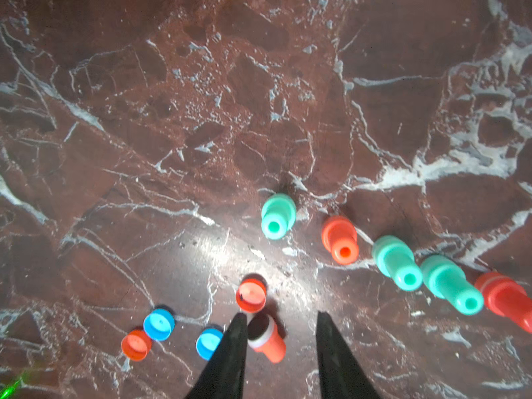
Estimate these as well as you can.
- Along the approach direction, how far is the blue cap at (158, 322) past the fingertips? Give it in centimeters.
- approx. 7.8 cm
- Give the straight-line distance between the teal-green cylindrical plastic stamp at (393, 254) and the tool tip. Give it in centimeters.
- approx. 10.4 cm
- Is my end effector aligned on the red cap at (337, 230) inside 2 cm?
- no
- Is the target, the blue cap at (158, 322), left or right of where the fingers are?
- left
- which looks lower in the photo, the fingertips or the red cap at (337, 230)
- the fingertips
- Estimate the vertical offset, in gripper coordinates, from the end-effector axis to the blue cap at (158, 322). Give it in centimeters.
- down by 10.9 cm
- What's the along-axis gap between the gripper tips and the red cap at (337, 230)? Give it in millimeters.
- approx. 69 mm
